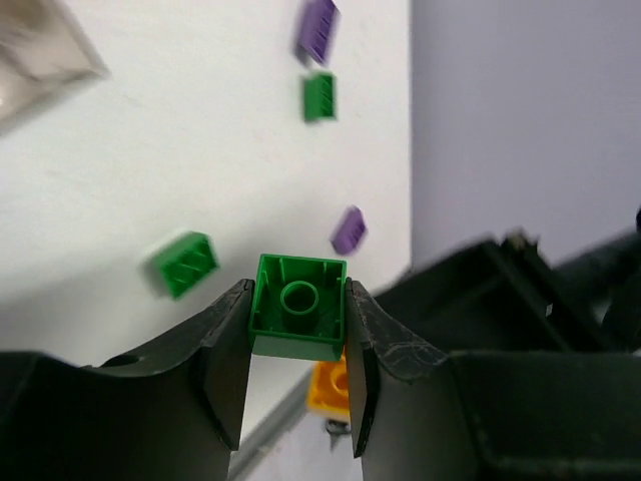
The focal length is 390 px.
The spot at pixel column 195, row 215 or the spot at pixel column 239, row 406: which one is farther away from the camera? -> the spot at pixel column 195, row 215
At what distance from the camera does the spot at pixel column 174, row 448 appear? -> about 6.6cm
So how far away from us is the spot at pixel column 411, row 313 in this picture? -> about 19.6cm
Work out how far the spot at pixel column 367, row 198 is from the camera's viewpoint. -> about 57.6cm
